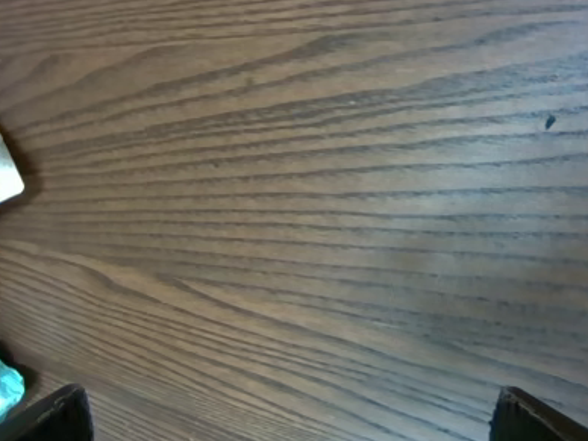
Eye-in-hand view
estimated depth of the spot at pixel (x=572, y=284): 0.171 m.
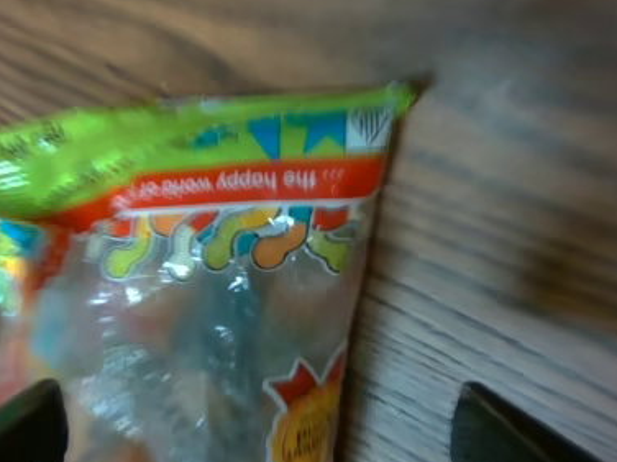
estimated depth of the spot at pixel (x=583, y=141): 0.103 m.
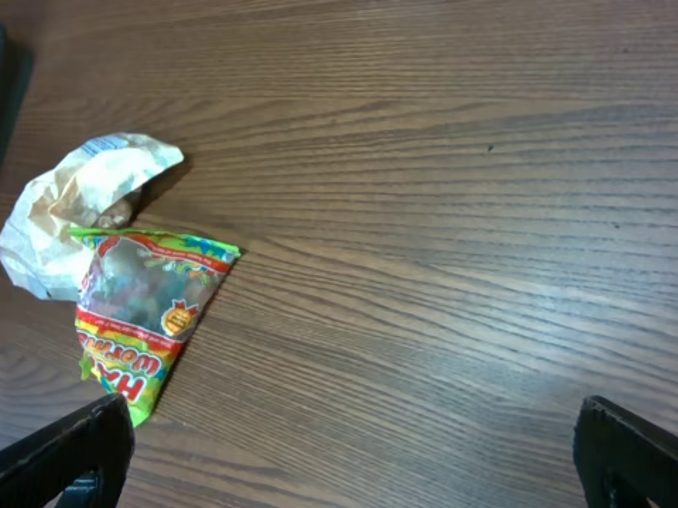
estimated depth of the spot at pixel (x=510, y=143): 0.302 m.
